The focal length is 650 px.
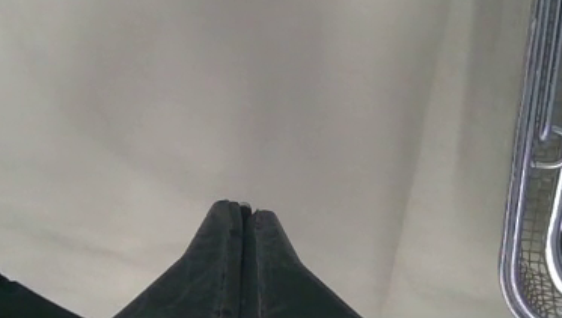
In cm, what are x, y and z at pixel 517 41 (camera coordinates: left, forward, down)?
(-10.9, 30.3, -5.4)

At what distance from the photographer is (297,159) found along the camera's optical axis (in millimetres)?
343

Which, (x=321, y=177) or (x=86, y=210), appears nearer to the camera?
(x=321, y=177)

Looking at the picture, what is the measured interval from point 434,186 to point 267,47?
4.36 inches

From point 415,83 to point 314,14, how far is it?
6.2 cm

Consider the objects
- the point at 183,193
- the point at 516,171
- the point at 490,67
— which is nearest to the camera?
the point at 516,171

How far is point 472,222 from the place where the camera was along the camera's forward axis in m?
0.32

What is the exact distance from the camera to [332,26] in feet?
1.08

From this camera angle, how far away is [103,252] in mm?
388

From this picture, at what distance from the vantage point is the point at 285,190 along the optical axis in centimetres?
34.7

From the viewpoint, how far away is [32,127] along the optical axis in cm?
39.4

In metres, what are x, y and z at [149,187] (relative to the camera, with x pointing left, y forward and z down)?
(0.076, 0.373, 0.016)

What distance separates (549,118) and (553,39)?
29mm

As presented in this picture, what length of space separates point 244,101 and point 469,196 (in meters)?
0.12

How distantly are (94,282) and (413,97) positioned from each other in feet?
0.72

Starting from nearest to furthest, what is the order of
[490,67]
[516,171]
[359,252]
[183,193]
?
[516,171] < [490,67] < [359,252] < [183,193]

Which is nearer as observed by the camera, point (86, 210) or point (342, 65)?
point (342, 65)

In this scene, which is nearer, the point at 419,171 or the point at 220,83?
the point at 419,171

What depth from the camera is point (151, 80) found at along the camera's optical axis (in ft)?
1.20

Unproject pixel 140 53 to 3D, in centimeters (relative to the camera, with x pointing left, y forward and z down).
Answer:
(7.9, 36.4, -6.0)

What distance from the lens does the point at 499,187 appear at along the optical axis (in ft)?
1.03

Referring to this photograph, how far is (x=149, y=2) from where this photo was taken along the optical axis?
1.179 ft

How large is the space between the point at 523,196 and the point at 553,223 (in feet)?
0.07
